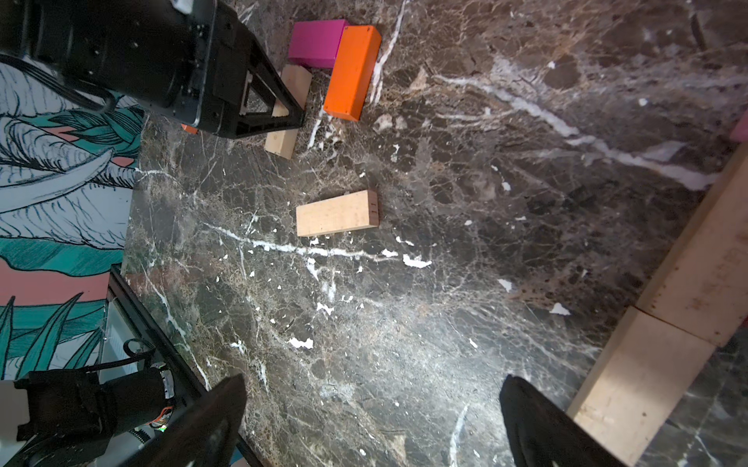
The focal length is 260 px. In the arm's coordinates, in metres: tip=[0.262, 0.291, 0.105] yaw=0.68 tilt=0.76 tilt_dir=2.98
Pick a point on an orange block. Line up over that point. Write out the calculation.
Orange block: at (357, 51)
Spot straight below the gripper: (447, 332)
Offset right in the picture ≈ -0.058 m
Offset up in the picture ≈ 0.192 m
Picture right, in the arm's axes = (cos(yaw), sin(yaw)) = (cos(0.68), sin(0.68)) = (0.778, 0.629)
Picture up, in the arm's axes = (-sin(yaw), cos(yaw)) = (-0.629, 0.778)
Move = offset right * picture right + offset up * picture up = -0.058 * (0.778, 0.629) + 0.192 * (-0.629, 0.778) = (-0.166, 0.113) m
Target = tip + move = (0.262, 0.291) + (-0.166, 0.113) = (0.096, 0.404) m
Distance to move = sqrt((-0.166)^2 + 0.113^2) = 0.201 m
Lined up already (within 0.02 m)? 0.201 >= 0.02, so no
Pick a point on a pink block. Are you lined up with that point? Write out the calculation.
Pink block: at (315, 37)
Spot straight below the gripper: (447, 332)
Offset right in the picture ≈ -0.100 m
Offset up in the picture ≈ 0.220 m
Picture right, in the arm's axes = (cos(yaw), sin(yaw)) = (cos(0.68), sin(0.68)) = (0.778, 0.629)
Picture up, in the arm's axes = (-sin(yaw), cos(yaw)) = (-0.629, 0.778)
Move = offset right * picture right + offset up * picture up = -0.100 * (0.778, 0.629) + 0.220 * (-0.629, 0.778) = (-0.216, 0.108) m
Target = tip + move = (0.262, 0.291) + (-0.216, 0.108) = (0.046, 0.399) m
Distance to move = sqrt((-0.216)^2 + 0.108^2) = 0.241 m
Lined up (within 0.02 m)? 0.241 >= 0.02, so no
